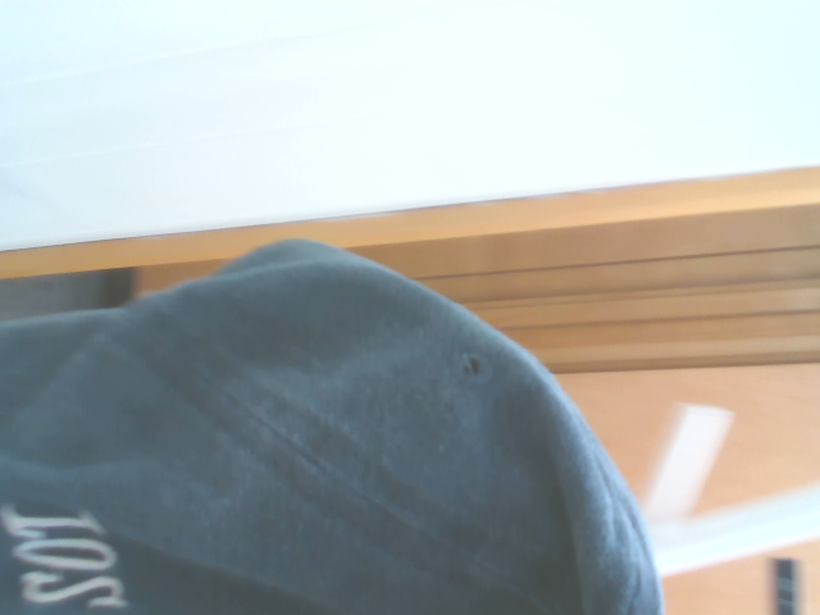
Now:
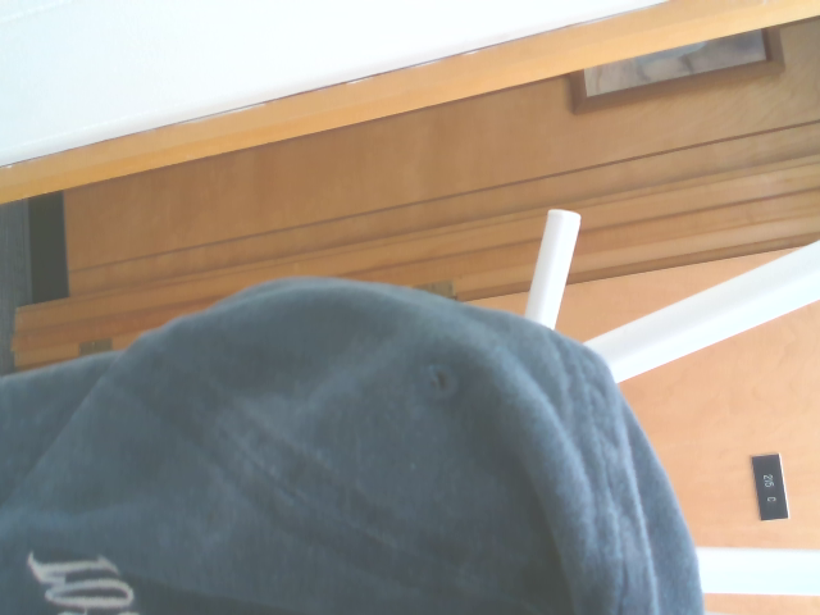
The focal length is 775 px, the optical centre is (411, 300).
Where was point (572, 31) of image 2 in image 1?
[690, 184]
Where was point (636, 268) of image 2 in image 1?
[685, 364]
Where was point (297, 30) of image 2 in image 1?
[445, 158]
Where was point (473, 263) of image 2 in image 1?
[524, 338]
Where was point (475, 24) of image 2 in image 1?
[603, 169]
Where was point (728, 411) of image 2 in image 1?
hidden
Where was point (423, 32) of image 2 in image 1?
[554, 170]
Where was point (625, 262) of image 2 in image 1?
[675, 356]
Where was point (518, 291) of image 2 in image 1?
[566, 371]
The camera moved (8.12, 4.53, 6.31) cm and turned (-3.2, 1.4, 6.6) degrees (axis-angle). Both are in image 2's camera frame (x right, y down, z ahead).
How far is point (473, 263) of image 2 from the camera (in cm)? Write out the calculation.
Same point in image 1: (524, 338)
Lens distortion: small
Corrected for the turn = (524, 338) rotated by (3.2, -1.4, -6.6) degrees = (506, 283)
Shift in x = 506 - 473 = 33 px
Pixels from centre = 506 - 411 = 95 px
Depth = (focal length · move right - pixels from centre · move ahead) / shift = (775 · 8.12 - 95 · 6.31) / 33 = (6293 - 599.45) / 33 = 5693.55 / 33 = 172.5 cm
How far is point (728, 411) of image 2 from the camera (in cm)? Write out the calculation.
Same point in image 1: hidden, so can't triangulate
Depth by eye ≈ 145.9 cm
